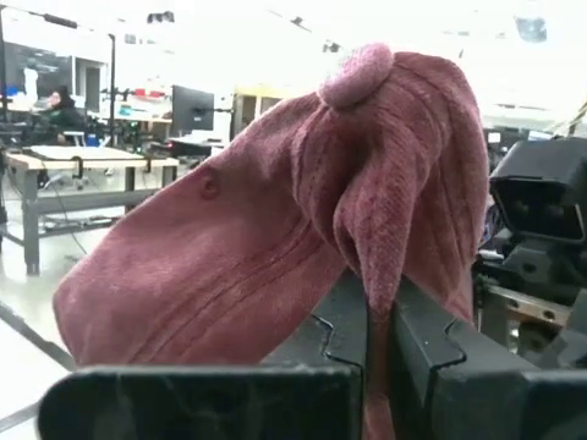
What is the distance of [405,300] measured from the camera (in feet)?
0.267

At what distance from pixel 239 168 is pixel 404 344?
6.8 centimetres

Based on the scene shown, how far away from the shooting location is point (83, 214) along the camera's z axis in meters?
3.518

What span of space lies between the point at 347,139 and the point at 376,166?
1.0 centimetres

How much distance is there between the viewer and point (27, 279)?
9.634 ft

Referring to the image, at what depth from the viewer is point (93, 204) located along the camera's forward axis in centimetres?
329.0

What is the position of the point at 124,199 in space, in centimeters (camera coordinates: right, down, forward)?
(-138.4, -16.5, 341.9)

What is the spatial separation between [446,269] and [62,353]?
249.1 cm

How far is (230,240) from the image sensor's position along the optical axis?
113mm

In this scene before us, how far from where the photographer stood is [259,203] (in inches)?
4.45

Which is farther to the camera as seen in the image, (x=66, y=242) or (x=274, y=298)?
(x=66, y=242)

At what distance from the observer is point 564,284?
0.206m

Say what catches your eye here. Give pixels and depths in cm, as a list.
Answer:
- maroon hat (306,220): 10.7 cm

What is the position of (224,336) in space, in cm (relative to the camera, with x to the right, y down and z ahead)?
(-1.7, 3.0, 10.3)

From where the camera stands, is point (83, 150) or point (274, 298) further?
point (83, 150)

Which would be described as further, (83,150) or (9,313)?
(83,150)

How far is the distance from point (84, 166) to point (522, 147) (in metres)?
3.205

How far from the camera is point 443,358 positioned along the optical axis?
0.191 feet
